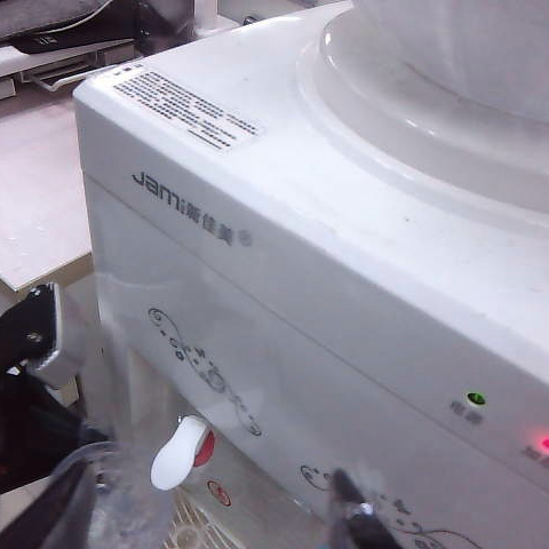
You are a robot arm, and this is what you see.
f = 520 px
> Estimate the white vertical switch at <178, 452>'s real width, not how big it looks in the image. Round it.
Close to 0.02 m.
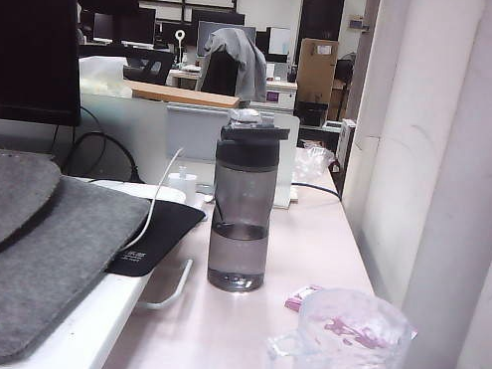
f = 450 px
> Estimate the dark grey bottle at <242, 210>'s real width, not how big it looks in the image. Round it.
Close to 0.06 m.
